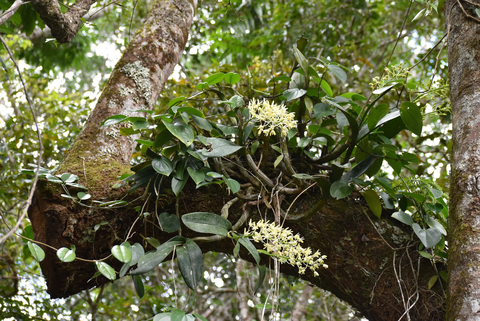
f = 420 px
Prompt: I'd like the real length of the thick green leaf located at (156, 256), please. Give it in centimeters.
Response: 15.3

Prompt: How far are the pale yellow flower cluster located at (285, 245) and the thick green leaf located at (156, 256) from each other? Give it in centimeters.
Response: 31.1

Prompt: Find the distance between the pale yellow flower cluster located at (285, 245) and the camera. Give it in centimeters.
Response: 95.1

